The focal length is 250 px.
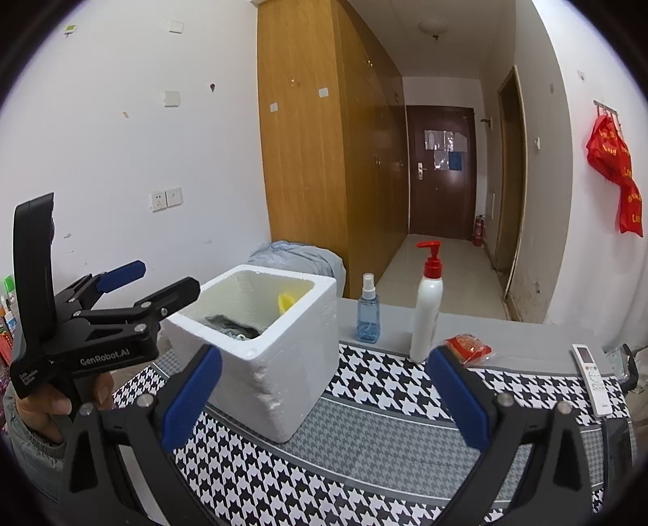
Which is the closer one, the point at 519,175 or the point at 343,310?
the point at 343,310

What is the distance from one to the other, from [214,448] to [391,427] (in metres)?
0.24

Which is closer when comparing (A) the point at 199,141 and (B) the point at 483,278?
(A) the point at 199,141

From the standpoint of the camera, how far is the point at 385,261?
2466 mm

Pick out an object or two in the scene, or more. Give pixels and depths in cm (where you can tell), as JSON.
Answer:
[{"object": "white remote", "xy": [592, 378]}, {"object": "red packet", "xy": [470, 348], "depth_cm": 35.7}, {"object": "small blue spray bottle", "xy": [367, 314], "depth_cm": 42.6}, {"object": "white pump bottle", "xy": [426, 320], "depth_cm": 34.5}]

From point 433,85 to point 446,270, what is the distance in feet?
9.09

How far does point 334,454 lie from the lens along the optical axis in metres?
0.25

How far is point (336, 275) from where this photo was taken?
1.48 metres

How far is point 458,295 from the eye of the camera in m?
1.95

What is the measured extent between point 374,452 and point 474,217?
378.4cm

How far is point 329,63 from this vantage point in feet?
3.45

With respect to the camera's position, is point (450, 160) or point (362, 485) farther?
point (450, 160)

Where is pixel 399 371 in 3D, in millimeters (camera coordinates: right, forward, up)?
(121, 368, -155)

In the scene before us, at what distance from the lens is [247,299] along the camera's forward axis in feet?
1.30

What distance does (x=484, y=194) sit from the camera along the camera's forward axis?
2.94 metres

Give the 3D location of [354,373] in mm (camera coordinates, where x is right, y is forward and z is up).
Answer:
(48, 376, -158)

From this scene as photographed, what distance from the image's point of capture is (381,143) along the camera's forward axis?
1951mm

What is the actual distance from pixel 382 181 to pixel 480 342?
193.8 centimetres
